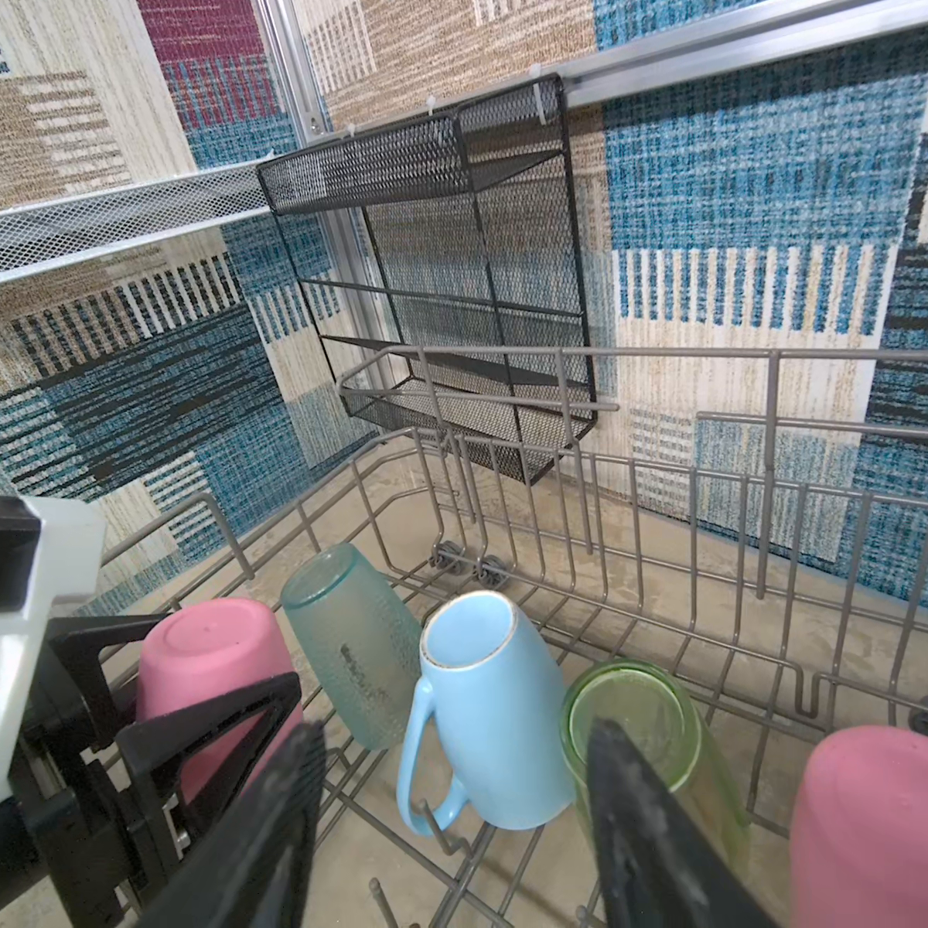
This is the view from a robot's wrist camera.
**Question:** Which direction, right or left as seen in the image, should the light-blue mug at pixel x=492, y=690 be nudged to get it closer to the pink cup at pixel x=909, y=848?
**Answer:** right

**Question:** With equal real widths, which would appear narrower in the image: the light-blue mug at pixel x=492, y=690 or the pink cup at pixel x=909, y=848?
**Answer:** the light-blue mug

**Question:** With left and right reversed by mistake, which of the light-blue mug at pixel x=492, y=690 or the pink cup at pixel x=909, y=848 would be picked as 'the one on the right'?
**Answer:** the light-blue mug

